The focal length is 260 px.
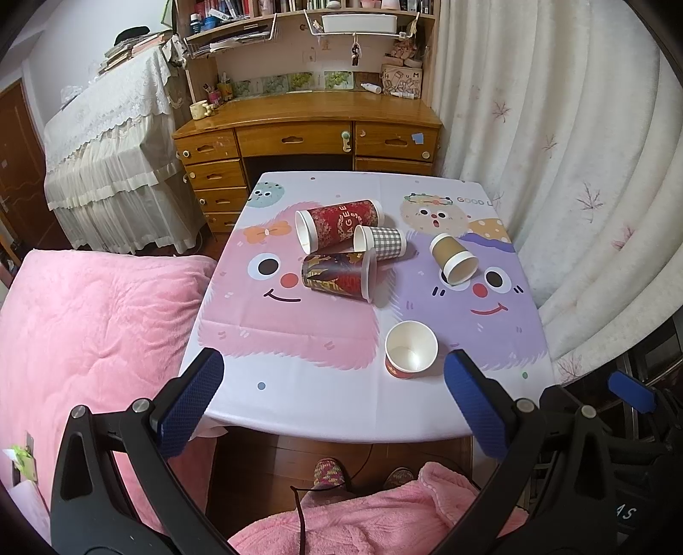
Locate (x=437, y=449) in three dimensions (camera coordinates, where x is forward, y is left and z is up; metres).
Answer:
(0.842, -0.424, -0.740)

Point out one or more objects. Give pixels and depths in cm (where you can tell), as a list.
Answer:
- checked cup (380, 242): 50.2 cm
- red-and-white cup (410, 349): 37.7 cm
- red cup (339, 224): 52.4 cm
- tan cup (453, 258): 46.8 cm
- pink quilted bed (94, 341)
- cartoon cloth (299, 375): 39.2 cm

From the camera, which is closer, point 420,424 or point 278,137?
point 420,424

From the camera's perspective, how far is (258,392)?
1.218ft

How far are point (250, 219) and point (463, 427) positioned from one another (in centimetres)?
65.7

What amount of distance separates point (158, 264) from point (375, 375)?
0.754 meters

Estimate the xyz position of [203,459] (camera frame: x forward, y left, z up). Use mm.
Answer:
(561, 396, -565)

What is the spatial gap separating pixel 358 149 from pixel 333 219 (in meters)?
0.750

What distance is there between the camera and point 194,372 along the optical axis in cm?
8.8

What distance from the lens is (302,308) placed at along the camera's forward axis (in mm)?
473

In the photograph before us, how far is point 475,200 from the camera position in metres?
0.706

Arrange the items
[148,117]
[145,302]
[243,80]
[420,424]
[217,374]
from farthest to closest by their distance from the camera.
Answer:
1. [243,80]
2. [148,117]
3. [145,302]
4. [420,424]
5. [217,374]

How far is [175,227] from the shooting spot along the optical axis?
1436mm

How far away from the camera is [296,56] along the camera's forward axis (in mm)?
1294

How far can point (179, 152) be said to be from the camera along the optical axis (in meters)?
1.173

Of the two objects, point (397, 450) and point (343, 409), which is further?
point (397, 450)

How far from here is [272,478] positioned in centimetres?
79.0

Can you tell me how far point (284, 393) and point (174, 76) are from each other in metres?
1.770
